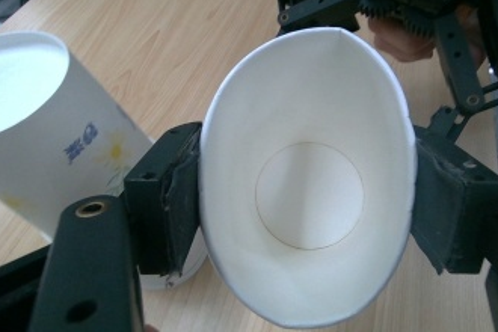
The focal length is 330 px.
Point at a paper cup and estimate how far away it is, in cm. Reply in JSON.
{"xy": [308, 162], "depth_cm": 14.3}
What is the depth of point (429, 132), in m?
0.098
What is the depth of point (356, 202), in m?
0.131
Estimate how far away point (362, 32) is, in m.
0.379
